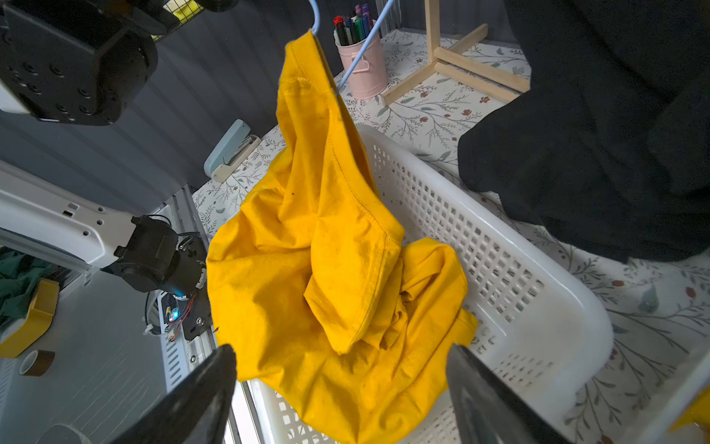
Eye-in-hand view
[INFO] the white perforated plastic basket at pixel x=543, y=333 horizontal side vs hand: right
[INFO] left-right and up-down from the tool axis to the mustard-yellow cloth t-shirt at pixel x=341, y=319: left: 0.5 centimetres and down: 11.2 centimetres
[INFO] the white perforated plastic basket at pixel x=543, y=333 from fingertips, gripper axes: right: 16.6 centimetres, down: 8.6 centimetres and forward: 8.4 centimetres
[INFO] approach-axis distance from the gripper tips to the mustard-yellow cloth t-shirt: 12.1 centimetres
